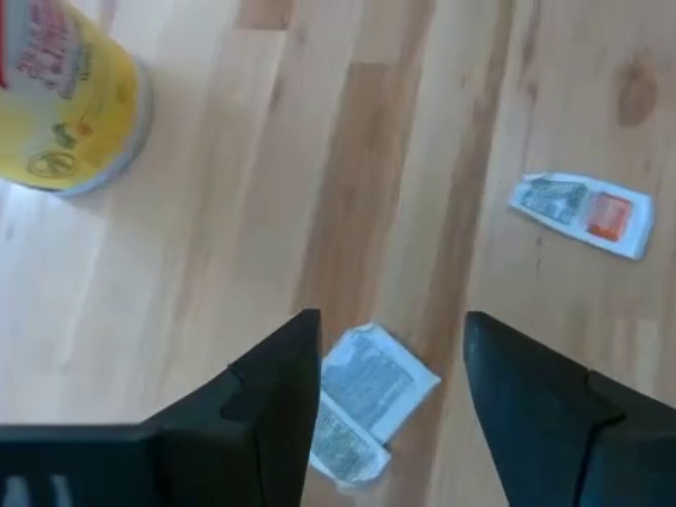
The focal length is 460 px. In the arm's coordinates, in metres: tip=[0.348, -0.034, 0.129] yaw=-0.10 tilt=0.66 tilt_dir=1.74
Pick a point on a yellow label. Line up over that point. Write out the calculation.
Yellow label: pixel (40, 133)
Where the gripper would land: (430, 364)
Error right in the image ≈ -0.189 m
Error up in the image ≈ 0.115 m
Image right, in the arm's axes = (cos(yaw), sin(yaw)) = (cos(-0.10), sin(-0.10)) = (0.995, -0.100)
Image up, in the arm's axes = (-sin(yaw), cos(yaw)) = (0.100, 0.995)
Move = error right · image right + error up · image up = -0.189 · (0.995, -0.100) + 0.115 · (0.100, 0.995) = (-0.177, 0.133) m
Target = tip + move = (0.348, -0.034) + (-0.177, 0.133) = (0.171, 0.099) m
Length of the move = √((-0.177)² + 0.133²) = 0.221 m
Already lined up (within 0.02 m)? 0.221 ≥ 0.02, so no
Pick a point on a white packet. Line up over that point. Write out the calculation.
White packet: pixel (597, 211)
Where the gripper would land: (430, 364)
Error right in the image ≈ 0.083 m
Error up in the image ≈ 0.071 m
Image right, in the arm's axes = (cos(yaw), sin(yaw)) = (cos(-0.10), sin(-0.10)) = (0.995, -0.100)
Image up, in the arm's axes = (-sin(yaw), cos(yaw)) = (0.100, 0.995)
Move = error right · image right + error up · image up = 0.083 · (0.995, -0.100) + 0.071 · (0.100, 0.995) = (0.090, 0.062) m
Target = tip + move = (0.348, -0.034) + (0.090, 0.062) = (0.438, 0.028) m
Length of the move = √(0.090² + 0.062²) = 0.109 m
Already lined up (within 0.02 m)? 0.109 ≥ 0.02, so no
